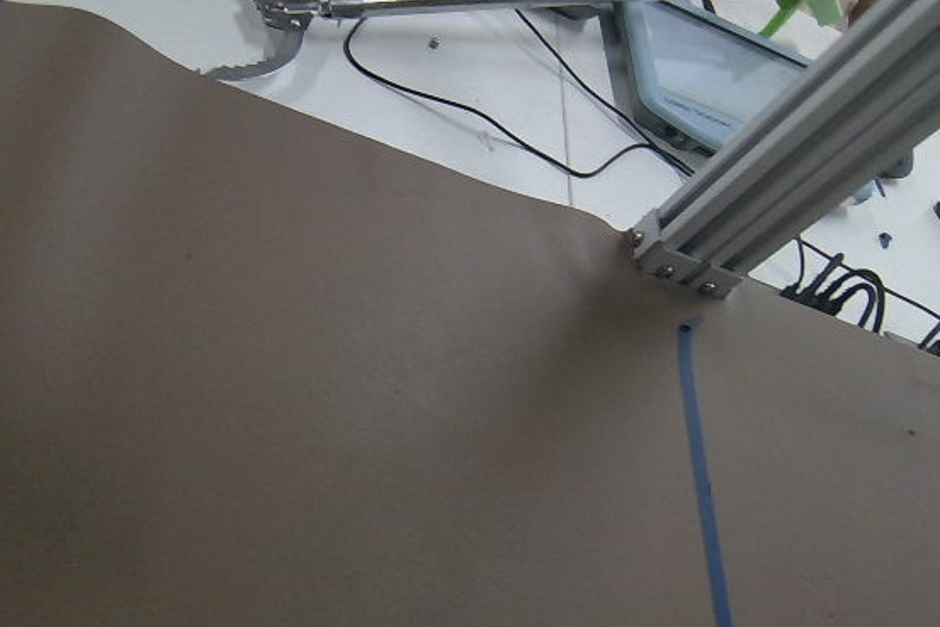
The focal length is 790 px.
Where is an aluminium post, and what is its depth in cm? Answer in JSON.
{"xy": [804, 163], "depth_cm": 40.2}
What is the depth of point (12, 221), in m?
0.318
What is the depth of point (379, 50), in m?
0.645
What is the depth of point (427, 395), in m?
0.369
